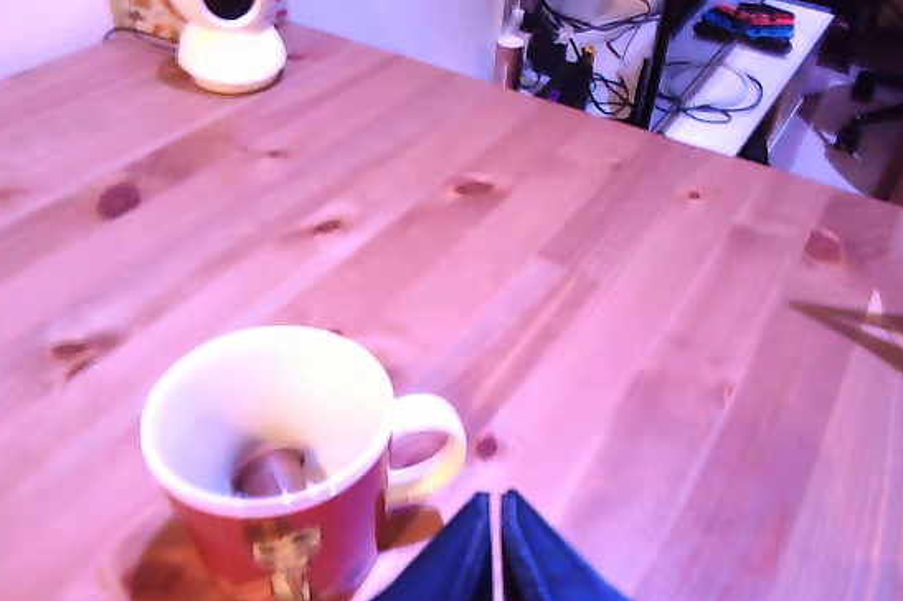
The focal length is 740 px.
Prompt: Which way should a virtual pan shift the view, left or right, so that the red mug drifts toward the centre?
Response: left

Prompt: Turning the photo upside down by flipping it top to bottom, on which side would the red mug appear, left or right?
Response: left

